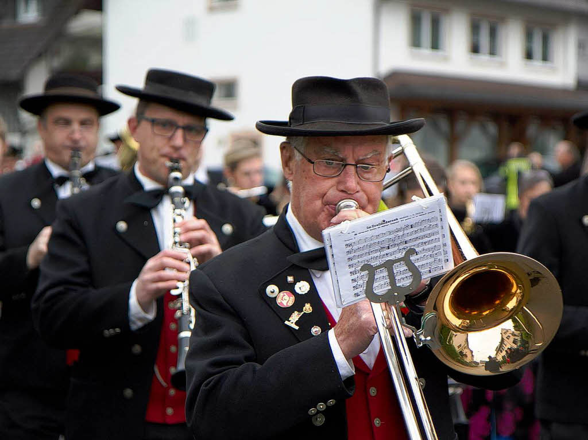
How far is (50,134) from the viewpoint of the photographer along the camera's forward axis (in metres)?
5.32

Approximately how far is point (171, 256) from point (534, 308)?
1.59 m

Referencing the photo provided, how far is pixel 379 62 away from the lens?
23703 millimetres

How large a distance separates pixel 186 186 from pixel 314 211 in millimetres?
1595

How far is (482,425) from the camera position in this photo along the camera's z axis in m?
6.45

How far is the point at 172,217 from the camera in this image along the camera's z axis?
4.04 meters

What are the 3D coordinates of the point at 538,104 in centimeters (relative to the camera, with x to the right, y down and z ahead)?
(754, -358, 2622)

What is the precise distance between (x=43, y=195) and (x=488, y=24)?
2375 centimetres

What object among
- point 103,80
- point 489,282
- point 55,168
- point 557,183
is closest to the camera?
point 489,282

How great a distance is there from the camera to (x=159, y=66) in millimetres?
25375

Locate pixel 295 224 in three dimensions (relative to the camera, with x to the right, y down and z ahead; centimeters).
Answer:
(1, 1, 307)

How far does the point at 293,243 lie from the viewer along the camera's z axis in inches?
118

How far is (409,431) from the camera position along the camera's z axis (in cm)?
260

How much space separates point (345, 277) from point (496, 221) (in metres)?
6.05

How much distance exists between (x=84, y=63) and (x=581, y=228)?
3098cm

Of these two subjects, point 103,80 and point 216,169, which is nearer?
point 216,169

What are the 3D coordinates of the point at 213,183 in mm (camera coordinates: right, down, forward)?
(-891, -409, 9461)

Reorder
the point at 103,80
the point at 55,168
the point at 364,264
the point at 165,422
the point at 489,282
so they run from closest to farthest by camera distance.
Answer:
the point at 364,264
the point at 489,282
the point at 165,422
the point at 55,168
the point at 103,80

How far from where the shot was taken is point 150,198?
14.0 ft

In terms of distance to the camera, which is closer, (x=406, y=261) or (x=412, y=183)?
(x=406, y=261)

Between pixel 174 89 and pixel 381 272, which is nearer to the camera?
pixel 381 272

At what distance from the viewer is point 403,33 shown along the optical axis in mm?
24156

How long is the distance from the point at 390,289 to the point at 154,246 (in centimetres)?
200
